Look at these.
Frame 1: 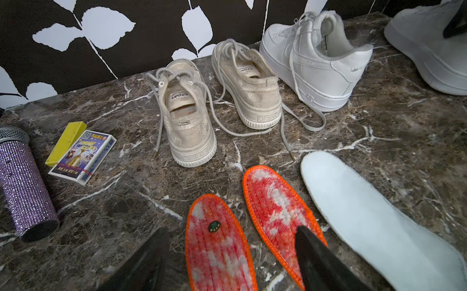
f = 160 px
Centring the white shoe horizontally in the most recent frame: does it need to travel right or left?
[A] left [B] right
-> A
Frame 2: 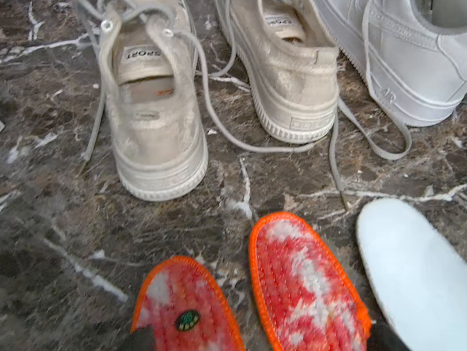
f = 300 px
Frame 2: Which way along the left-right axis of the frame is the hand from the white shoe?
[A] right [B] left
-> B
